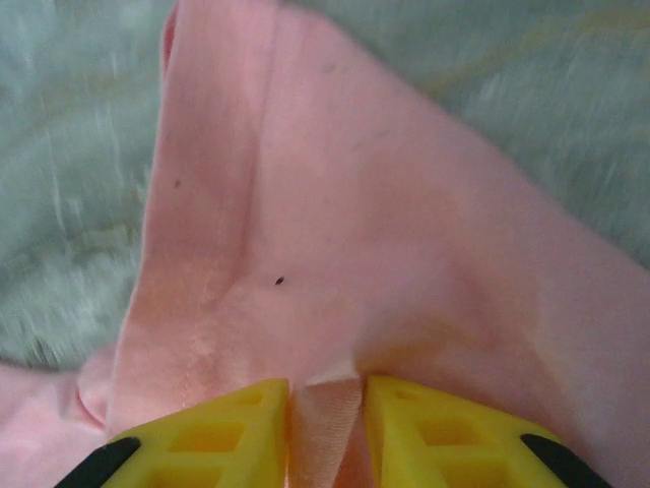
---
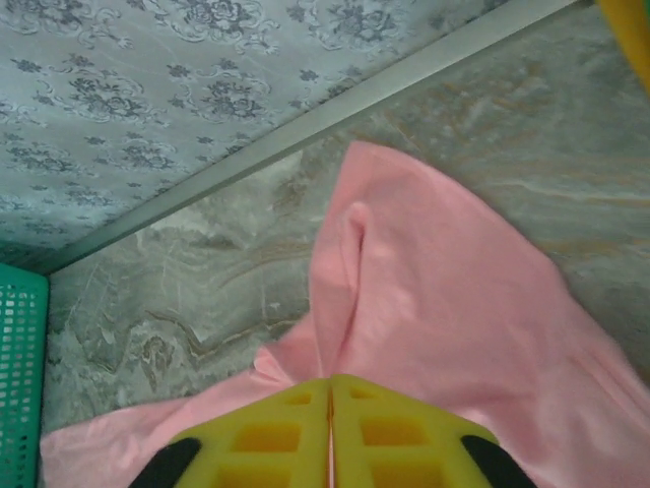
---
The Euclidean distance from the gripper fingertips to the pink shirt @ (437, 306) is 135 mm.
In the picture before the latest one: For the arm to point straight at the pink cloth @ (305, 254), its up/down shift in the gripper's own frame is 28 mm up.
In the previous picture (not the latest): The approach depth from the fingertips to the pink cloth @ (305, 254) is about 17 mm.
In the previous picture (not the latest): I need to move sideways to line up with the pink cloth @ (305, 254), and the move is 6 mm to the left.
